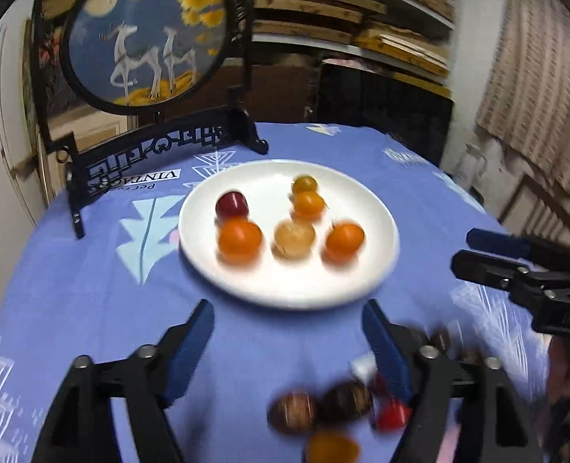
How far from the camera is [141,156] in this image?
14.21 inches

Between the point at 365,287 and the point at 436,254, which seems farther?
the point at 436,254

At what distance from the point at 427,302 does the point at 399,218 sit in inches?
6.06

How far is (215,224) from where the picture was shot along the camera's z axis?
28.5 cm

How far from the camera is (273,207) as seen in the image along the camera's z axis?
0.331 meters

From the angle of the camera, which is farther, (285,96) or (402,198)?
(285,96)

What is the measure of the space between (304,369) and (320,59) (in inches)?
55.08

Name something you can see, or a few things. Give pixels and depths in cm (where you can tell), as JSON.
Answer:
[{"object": "white plate", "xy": [291, 290]}, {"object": "pale yellow fruit", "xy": [294, 237], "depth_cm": 24.3}, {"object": "black stand", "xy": [145, 45]}, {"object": "chair", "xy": [536, 207]}, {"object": "dark red fruit", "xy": [232, 205], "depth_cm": 27.1}]

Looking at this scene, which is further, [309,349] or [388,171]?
[388,171]

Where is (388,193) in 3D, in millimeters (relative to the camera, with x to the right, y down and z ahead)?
(184, -70, 405)

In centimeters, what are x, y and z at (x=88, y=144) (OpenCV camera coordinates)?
(-95.3, -43.4, 83.8)

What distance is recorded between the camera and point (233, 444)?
0.123 meters

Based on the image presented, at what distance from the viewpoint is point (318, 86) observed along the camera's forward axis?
103.0cm

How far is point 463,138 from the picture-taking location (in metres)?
1.221

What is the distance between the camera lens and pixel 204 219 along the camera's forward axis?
281 millimetres

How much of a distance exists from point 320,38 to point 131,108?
1095 mm

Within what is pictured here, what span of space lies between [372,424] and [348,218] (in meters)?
0.254

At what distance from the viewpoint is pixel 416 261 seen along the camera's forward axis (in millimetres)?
285
